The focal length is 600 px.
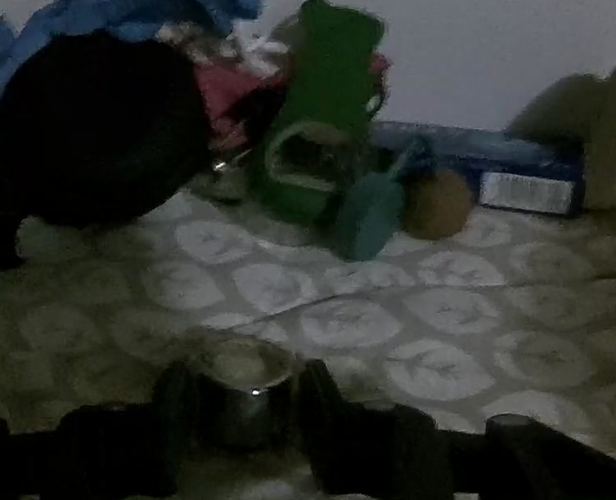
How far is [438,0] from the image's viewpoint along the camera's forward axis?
0.710 feet

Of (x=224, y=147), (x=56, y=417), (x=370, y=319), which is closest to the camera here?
(x=56, y=417)

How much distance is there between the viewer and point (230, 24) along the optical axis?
0.178m

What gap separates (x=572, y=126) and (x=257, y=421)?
17.5 cm

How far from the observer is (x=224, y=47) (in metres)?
0.197

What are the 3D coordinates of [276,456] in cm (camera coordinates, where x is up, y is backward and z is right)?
(-4.3, -12.3, -0.6)

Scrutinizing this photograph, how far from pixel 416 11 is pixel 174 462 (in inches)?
7.45

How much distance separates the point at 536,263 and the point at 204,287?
0.099 meters

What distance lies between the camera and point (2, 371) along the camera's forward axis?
0.148 m

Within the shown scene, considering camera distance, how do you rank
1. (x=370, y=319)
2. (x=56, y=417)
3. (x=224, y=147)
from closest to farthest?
(x=56, y=417) < (x=370, y=319) < (x=224, y=147)

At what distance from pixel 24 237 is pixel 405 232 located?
124 millimetres

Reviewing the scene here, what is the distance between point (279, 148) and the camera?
0.628 ft

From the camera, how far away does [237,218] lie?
7.96 inches

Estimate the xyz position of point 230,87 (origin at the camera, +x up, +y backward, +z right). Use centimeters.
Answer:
(5.5, -20.2, -2.6)

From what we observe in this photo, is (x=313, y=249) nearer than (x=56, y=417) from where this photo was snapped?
No

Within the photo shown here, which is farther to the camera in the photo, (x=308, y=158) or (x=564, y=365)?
(x=308, y=158)

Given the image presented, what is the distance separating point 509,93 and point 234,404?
169mm

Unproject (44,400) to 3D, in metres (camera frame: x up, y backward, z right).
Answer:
(-0.038, -0.140, -0.065)

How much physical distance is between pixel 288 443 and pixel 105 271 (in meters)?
0.089

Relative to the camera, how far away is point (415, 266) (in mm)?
181

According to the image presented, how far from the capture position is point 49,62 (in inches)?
7.24

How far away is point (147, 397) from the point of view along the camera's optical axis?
0.470ft
